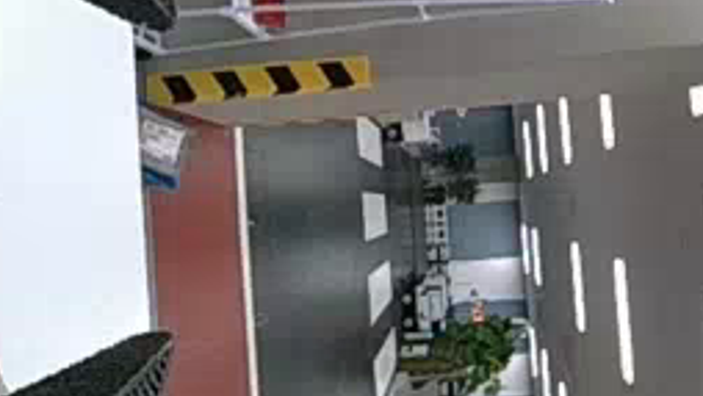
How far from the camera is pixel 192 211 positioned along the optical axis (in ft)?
8.52

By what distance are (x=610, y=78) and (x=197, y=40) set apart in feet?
5.09

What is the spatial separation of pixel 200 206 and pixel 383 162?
6097 mm

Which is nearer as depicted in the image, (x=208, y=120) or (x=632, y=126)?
(x=208, y=120)

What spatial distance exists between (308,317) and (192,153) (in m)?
1.96

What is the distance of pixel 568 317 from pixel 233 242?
6.32m

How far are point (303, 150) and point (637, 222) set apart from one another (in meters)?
3.17

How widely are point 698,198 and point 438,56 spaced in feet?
9.21

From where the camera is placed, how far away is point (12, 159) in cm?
39.2

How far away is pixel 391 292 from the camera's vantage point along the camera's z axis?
845.2 centimetres

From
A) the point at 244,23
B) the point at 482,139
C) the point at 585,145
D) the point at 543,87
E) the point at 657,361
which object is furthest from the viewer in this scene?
the point at 482,139

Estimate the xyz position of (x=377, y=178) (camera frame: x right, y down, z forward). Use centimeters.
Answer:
(36.2, -25.9, 793.6)

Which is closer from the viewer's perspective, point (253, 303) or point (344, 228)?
point (253, 303)

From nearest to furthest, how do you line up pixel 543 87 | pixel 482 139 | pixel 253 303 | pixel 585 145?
pixel 543 87 → pixel 253 303 → pixel 585 145 → pixel 482 139

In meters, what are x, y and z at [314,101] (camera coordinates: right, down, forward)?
(-0.142, -0.384, 2.387)

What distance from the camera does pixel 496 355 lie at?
829.8 cm

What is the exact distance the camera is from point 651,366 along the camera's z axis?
5.21 meters

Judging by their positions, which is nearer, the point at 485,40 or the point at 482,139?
the point at 485,40

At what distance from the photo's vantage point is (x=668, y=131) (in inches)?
169.72

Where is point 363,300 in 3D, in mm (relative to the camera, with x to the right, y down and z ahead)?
(143, 1061, 6283)

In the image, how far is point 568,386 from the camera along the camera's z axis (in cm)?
798.8

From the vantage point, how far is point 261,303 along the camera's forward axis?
133.35 inches

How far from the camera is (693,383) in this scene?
13.890 ft
